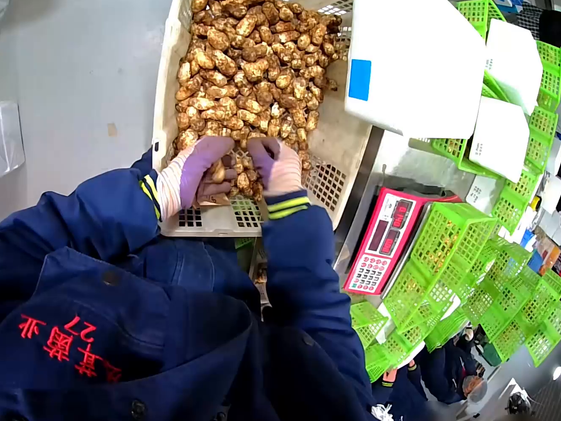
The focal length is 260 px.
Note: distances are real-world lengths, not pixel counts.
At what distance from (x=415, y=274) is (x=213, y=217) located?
1.520 feet

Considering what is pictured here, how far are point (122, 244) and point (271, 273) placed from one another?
0.221m

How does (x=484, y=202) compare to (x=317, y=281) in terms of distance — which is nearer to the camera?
(x=317, y=281)

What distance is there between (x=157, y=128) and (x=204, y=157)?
8.2cm

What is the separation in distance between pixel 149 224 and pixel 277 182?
0.196 meters

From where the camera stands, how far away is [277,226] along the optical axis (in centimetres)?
38.4

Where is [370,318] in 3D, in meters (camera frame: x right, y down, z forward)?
(0.291, 0.337, 0.744)

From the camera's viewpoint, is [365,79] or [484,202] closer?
[365,79]

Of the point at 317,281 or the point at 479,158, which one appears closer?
the point at 317,281

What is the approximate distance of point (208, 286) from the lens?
353 mm

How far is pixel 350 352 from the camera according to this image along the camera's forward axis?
30.6 centimetres

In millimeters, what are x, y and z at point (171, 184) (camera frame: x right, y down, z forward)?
(-144, -36, 324)

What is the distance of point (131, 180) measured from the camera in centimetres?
27.0

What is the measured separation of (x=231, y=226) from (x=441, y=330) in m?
1.576

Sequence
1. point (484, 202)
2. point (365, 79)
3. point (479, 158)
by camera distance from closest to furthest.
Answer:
point (365, 79) < point (479, 158) < point (484, 202)

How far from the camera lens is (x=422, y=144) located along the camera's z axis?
55.1 cm

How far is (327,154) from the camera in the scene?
0.540m

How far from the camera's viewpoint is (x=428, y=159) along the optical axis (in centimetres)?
58.6

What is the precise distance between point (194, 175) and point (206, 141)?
0.072 m

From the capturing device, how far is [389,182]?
0.580 meters

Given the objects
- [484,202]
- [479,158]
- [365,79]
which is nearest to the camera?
[365,79]

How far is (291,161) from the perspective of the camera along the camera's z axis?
405 mm

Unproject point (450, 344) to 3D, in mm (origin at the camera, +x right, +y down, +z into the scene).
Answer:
(1225, 922, 1370)
